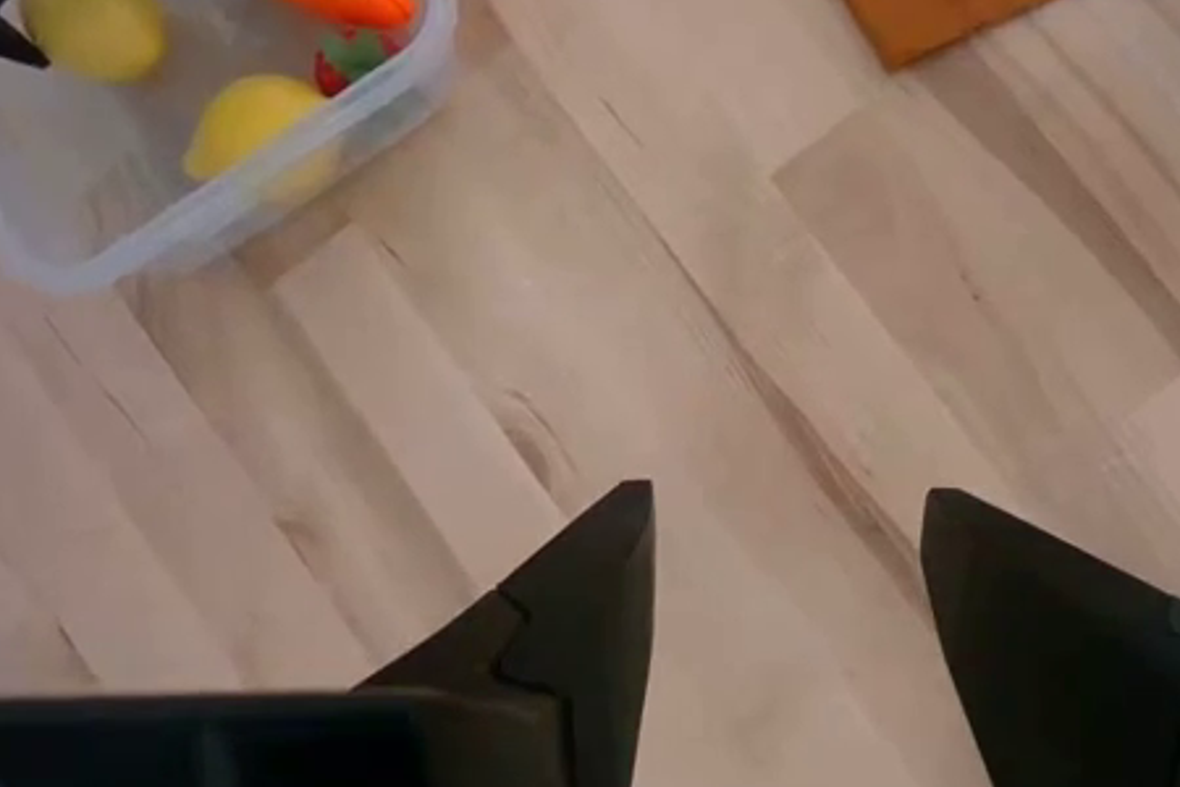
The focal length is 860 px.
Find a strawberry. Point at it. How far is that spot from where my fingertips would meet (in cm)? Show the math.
Where the fingertips would meet: pixel (779, 522), depth ≈ 10.9 cm
Strawberry: pixel (355, 51), depth ≈ 30.2 cm
Forward = object depth - fingertip depth = 30.2 - 10.9 = 19.3 cm
Right of the fingertips ≈ -13.2 cm
Down from the fingertips ≈ -13.4 cm
Distance = √(forward² + right² + down²) = √(19.3² + (-13.2)² + (-13.4)²) = 26.9 cm
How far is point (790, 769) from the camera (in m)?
0.314
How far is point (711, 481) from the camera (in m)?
0.322
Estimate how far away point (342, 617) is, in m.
0.325
